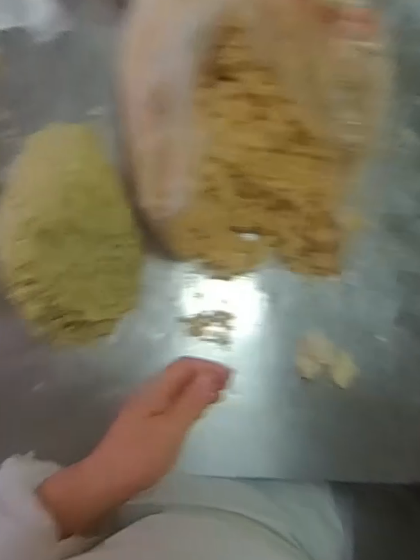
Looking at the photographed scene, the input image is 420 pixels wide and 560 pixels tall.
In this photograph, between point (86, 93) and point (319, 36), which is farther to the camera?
point (86, 93)

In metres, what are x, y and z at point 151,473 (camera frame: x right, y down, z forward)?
(-0.043, 0.139, 0.301)

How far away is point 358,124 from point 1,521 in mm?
436

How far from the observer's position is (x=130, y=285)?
42.5 cm

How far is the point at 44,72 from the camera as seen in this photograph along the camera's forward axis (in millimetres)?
486

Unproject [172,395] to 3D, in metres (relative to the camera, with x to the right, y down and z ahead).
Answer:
(-0.030, 0.093, 0.342)

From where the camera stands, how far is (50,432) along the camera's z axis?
51.4 centimetres

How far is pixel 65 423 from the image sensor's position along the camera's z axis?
0.523 meters

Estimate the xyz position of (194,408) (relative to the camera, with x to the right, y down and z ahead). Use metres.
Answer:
(-0.012, 0.098, 0.324)

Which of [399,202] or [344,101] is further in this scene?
[399,202]

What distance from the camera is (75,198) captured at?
37.7 cm

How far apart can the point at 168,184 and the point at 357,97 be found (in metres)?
0.186

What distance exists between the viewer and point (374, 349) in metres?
0.473

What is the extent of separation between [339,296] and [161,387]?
230 mm

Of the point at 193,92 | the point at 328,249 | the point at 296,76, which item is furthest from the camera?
the point at 328,249

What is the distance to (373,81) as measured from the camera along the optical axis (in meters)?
0.409

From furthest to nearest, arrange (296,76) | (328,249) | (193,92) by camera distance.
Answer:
(328,249), (296,76), (193,92)

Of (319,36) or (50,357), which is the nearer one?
(319,36)

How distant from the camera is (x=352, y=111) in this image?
0.412 metres

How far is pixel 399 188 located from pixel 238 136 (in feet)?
0.667

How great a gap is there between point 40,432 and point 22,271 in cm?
24.5

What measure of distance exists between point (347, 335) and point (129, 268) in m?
0.242

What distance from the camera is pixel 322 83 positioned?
0.399m
